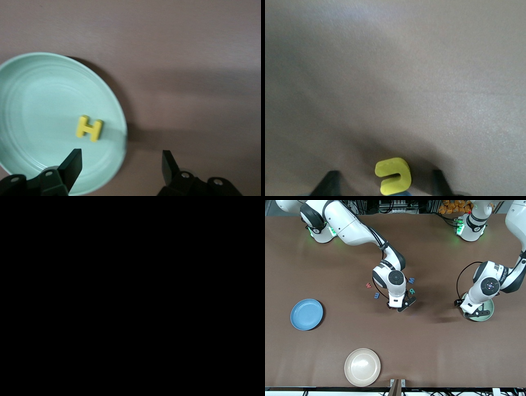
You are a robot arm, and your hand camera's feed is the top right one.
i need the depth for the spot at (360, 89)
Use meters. About 0.145 m from the camera.
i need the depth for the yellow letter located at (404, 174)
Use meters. About 0.142 m from the camera.
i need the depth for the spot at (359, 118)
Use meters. About 0.146 m from the camera.
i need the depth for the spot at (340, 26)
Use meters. About 0.142 m from the camera.
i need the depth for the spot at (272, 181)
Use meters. About 0.152 m from the camera.
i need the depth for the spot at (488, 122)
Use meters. About 0.144 m from the camera.
